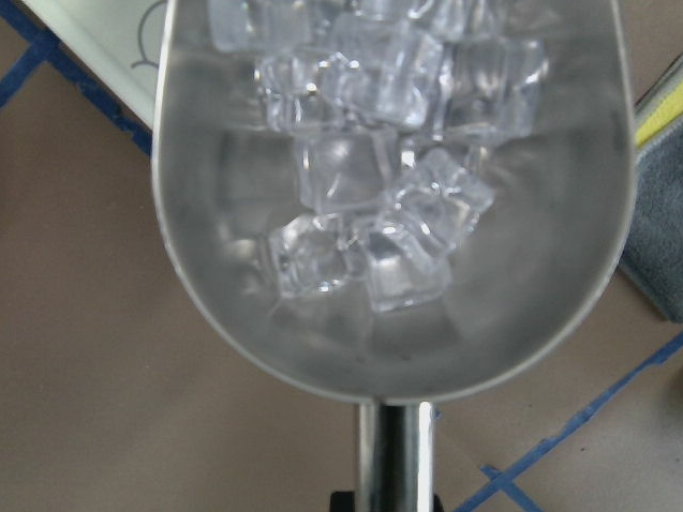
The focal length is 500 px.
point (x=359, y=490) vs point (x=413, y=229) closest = Point (x=359, y=490)
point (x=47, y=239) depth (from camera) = 28.9 cm
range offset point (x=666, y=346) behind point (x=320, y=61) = 22.0 cm
